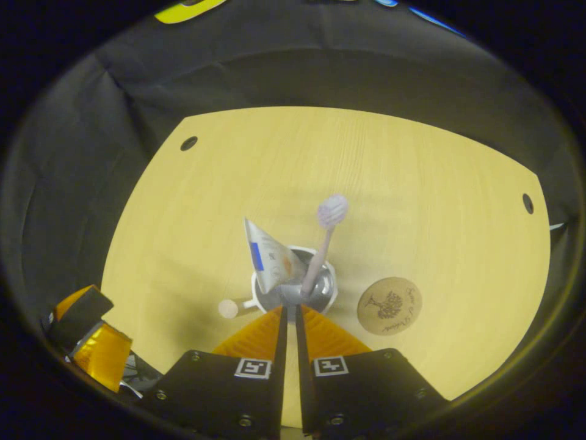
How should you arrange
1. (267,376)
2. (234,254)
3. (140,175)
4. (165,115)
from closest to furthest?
(267,376), (234,254), (165,115), (140,175)

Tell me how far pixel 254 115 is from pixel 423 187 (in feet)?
1.419

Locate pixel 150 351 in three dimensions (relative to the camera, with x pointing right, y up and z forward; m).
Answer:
(-0.290, -0.295, 0.240)

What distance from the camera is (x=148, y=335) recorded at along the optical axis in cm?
25.6

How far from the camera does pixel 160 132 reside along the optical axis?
0.582 m

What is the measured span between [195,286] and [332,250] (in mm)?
230

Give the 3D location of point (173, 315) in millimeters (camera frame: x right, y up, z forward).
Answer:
(-211, -186, 270)

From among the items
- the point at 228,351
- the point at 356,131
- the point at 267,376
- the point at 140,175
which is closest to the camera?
the point at 267,376

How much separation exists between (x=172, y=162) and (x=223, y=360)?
536 millimetres

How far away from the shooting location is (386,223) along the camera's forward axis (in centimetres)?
27.0

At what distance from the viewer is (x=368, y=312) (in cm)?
22.2

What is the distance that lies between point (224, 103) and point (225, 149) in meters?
0.333

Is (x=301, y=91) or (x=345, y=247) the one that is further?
(x=301, y=91)

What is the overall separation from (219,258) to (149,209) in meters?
0.259

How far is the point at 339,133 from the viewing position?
0.365 meters

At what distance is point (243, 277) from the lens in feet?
0.914

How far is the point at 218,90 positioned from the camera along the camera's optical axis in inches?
19.97

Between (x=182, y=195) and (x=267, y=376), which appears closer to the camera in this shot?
(x=267, y=376)

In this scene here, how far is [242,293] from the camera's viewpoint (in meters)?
0.269

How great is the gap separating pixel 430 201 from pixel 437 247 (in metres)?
0.085

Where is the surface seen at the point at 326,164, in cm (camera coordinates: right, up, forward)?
(5.8, 11.0, 33.5)

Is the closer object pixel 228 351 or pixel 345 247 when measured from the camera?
pixel 228 351

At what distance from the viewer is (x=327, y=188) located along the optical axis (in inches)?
12.36
